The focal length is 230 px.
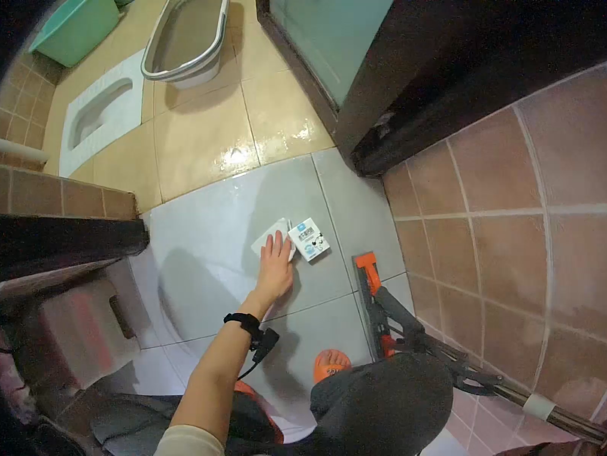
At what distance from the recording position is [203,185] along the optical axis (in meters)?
0.577

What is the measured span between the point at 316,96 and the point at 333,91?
10.7 cm

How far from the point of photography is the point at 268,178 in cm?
58.1

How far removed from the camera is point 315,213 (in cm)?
58.6

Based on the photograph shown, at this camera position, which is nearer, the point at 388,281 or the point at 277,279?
the point at 277,279

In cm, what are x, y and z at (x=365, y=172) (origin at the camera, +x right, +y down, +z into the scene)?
(15.5, -14.1, 56.3)

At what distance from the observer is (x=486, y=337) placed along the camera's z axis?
29.4 centimetres

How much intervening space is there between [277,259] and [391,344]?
36.0 centimetres

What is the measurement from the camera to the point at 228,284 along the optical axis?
0.574 m

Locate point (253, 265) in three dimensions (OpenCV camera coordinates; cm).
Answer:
(-12.7, 9.4, 57.3)

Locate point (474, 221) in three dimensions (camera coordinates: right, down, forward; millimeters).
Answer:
(267, -13, 296)

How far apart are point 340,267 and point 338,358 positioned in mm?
254

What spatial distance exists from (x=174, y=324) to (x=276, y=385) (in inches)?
13.62

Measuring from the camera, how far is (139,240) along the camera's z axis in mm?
556

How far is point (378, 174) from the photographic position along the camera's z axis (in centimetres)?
55.1

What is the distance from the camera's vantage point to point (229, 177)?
581 millimetres

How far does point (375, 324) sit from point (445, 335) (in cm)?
18.6

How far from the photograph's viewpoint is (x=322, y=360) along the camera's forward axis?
0.558m

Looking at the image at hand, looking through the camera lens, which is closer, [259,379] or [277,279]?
[277,279]

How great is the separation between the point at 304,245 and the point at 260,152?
26.9 cm
